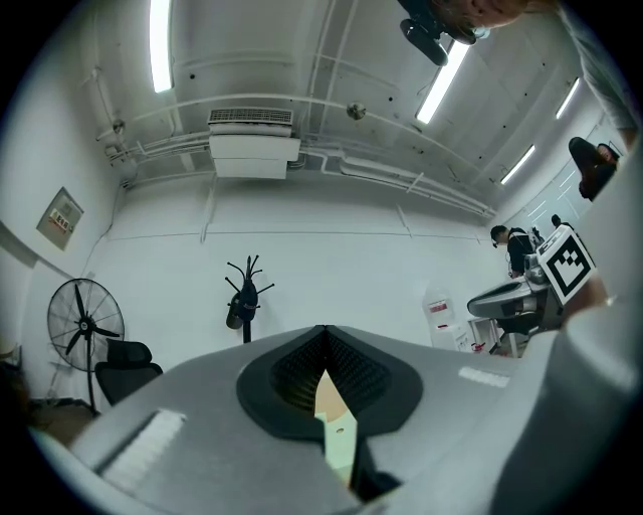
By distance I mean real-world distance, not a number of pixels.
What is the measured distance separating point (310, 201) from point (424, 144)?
261.2cm

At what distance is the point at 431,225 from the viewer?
7.462 feet

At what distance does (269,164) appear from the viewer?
150.2 cm

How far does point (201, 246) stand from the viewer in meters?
1.231

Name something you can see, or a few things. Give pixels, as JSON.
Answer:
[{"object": "green file", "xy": [340, 443]}]

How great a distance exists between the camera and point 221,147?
118.5 centimetres

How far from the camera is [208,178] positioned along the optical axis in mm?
1633

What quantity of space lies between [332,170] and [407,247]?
4.487ft

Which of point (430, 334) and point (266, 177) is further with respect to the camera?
point (266, 177)

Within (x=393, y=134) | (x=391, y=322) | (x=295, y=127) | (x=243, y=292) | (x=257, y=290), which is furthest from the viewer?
(x=393, y=134)

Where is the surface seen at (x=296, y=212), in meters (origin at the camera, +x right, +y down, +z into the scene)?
(-0.310, -0.473, 1.709)

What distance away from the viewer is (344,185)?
2.208 m

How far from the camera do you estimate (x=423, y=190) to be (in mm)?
2004

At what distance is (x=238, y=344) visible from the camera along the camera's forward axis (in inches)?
37.49

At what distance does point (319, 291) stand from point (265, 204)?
3.850 ft

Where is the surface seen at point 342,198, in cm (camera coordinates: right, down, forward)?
(25.7, -76.2, 202.6)

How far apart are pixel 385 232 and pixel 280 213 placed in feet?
4.327

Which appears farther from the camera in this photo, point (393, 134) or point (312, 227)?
point (393, 134)
